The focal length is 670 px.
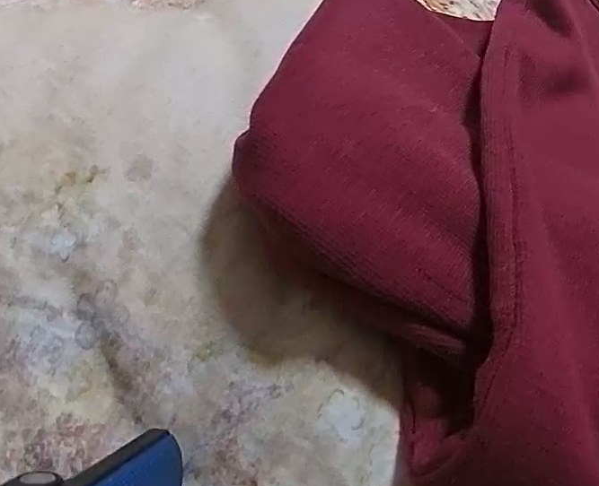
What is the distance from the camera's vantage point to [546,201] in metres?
0.17

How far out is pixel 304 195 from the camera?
6.38 inches

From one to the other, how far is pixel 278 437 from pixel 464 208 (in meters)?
0.07

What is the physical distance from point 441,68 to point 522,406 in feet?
0.42

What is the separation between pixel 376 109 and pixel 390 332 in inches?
2.43

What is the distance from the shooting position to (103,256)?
6.60 inches

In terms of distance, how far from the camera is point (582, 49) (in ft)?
0.84

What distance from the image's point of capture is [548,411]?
13.2 centimetres

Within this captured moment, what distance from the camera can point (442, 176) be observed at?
0.544 feet

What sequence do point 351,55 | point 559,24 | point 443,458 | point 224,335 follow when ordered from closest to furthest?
point 443,458
point 224,335
point 351,55
point 559,24

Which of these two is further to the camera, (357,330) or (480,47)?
(480,47)

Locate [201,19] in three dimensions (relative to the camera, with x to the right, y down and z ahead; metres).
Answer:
(-0.040, -0.087, 0.249)

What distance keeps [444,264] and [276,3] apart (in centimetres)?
16.7

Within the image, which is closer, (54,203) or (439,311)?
(439,311)

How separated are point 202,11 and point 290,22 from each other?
0.117 feet

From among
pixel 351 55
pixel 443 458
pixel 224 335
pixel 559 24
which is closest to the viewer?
pixel 443 458

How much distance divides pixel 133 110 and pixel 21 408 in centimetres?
9.4

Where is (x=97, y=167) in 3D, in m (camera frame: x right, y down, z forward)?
(-0.058, -0.022, 0.183)

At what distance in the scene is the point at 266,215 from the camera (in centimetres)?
16.6

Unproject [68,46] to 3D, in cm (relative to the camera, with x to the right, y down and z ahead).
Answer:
(-8.2, -6.9, 21.7)

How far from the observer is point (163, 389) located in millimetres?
152

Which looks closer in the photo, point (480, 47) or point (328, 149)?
point (328, 149)

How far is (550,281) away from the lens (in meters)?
0.15
